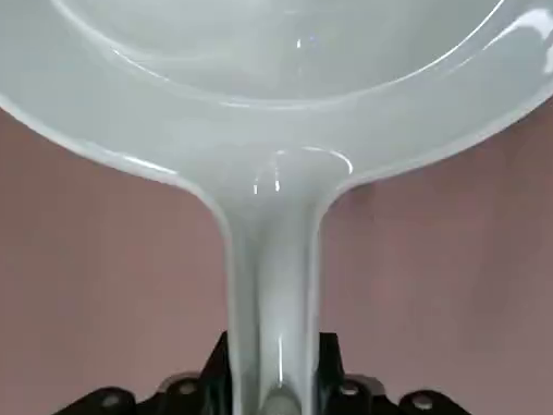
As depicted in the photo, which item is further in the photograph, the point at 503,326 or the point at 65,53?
the point at 503,326

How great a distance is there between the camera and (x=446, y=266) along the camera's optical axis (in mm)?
267

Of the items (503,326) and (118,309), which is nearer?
(503,326)

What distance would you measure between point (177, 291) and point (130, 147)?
0.622 feet

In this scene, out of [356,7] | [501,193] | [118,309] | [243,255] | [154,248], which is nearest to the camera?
[243,255]

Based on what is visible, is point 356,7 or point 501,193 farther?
point 501,193

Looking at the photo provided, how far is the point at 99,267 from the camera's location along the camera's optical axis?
300mm

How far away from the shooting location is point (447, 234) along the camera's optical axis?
0.257 metres

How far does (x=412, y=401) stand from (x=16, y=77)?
5.44 inches

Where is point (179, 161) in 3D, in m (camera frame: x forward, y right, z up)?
(0.131, -0.029, 0.014)

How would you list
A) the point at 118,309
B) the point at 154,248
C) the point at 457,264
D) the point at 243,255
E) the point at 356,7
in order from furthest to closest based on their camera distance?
the point at 118,309 > the point at 154,248 > the point at 457,264 > the point at 356,7 > the point at 243,255

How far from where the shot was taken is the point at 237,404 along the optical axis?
5.02 inches

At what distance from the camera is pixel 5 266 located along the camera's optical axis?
0.309 metres

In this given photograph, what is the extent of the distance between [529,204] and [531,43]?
0.149 meters

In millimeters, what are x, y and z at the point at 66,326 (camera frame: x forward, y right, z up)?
(327, -159, -90)

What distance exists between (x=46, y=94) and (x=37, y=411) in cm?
35.2

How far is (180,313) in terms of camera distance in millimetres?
309

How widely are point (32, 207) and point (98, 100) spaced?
0.595 ft

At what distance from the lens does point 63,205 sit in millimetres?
281

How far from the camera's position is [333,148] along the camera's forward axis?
0.447ft

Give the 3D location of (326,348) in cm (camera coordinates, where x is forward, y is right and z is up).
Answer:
(13.2, 1.6, -4.5)

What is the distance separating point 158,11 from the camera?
15.4 centimetres

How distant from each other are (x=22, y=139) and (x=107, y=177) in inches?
2.09
